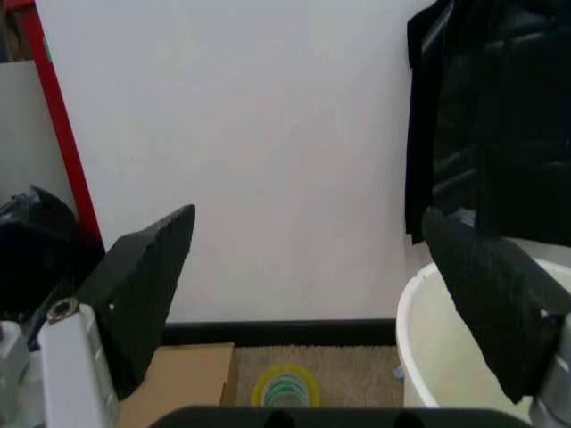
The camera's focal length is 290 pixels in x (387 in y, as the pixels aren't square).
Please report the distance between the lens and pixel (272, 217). 22.3 inches
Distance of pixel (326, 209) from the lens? 21.8 inches
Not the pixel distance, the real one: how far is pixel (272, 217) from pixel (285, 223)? 1.0 inches
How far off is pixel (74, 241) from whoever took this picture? 26.0 inches
